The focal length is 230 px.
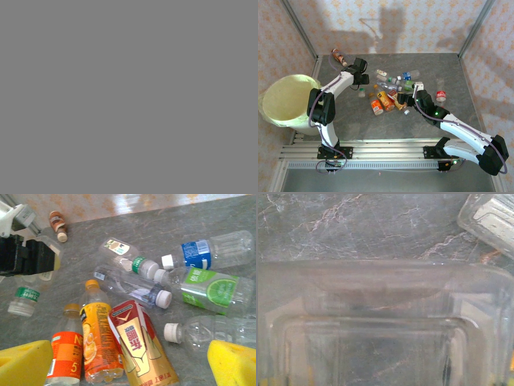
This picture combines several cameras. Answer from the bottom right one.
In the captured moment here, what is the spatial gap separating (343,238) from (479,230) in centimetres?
10.8

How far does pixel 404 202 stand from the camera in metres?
0.193

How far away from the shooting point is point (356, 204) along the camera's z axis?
0.188 m

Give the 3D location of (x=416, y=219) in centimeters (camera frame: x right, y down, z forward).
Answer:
(2.6, -6.0, 19.3)

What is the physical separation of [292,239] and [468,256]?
14.7 centimetres

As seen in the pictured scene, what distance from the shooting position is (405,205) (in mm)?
193

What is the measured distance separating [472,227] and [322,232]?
12.2cm

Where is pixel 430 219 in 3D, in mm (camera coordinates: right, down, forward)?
(37, -60, 195)

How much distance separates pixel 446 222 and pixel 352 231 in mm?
80

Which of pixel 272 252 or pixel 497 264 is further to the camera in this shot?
pixel 497 264

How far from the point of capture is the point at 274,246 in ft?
0.589

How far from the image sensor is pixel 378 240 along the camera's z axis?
18.9cm

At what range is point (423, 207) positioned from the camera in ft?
0.637

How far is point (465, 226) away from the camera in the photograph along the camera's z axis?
193 mm

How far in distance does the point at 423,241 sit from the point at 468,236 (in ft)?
0.129

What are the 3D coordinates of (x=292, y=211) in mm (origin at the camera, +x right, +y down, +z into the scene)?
(-76, -65, 182)

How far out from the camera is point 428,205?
0.639 ft

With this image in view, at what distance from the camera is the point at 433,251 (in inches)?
7.64

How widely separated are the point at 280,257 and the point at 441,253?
0.133 m
